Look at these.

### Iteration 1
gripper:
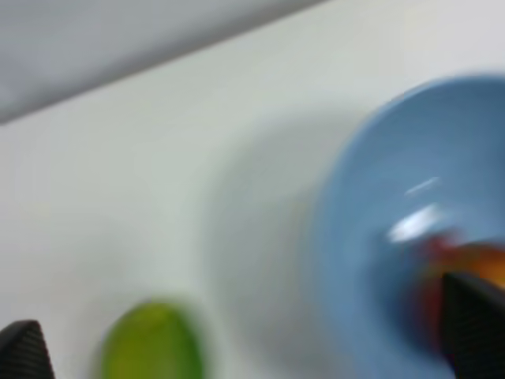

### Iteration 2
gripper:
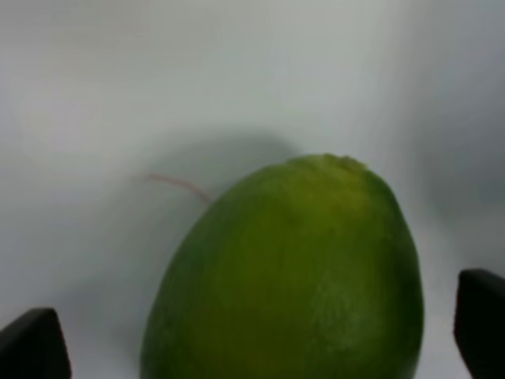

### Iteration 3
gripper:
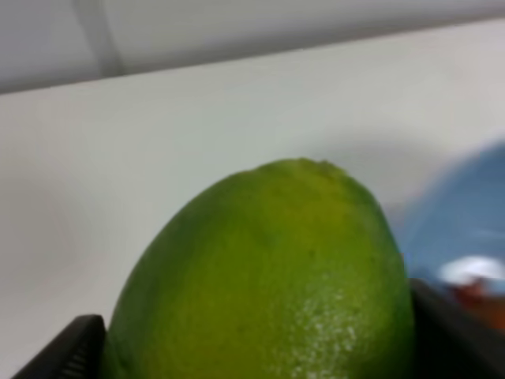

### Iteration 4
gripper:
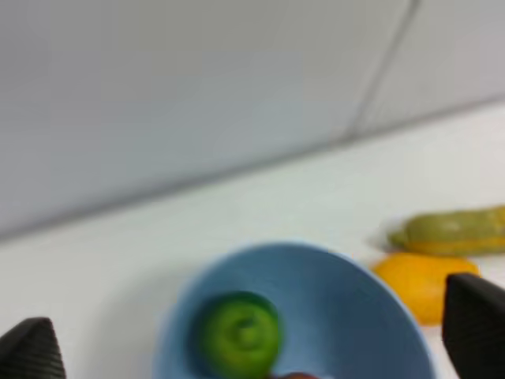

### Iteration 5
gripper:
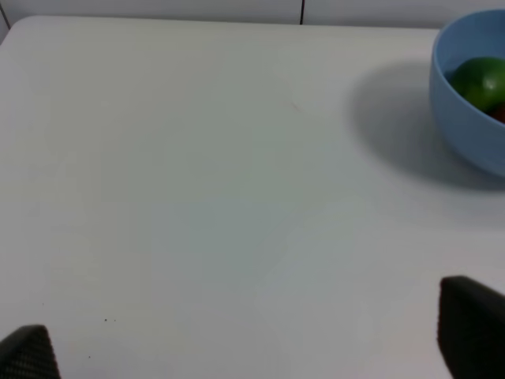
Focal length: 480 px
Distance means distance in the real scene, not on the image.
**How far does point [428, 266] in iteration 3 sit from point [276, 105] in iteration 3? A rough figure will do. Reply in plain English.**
Roughly 131 mm.

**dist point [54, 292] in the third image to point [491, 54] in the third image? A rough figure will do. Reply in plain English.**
It's about 305 mm.

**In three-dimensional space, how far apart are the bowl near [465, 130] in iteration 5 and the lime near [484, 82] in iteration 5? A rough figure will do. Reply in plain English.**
Estimated: 74 mm.

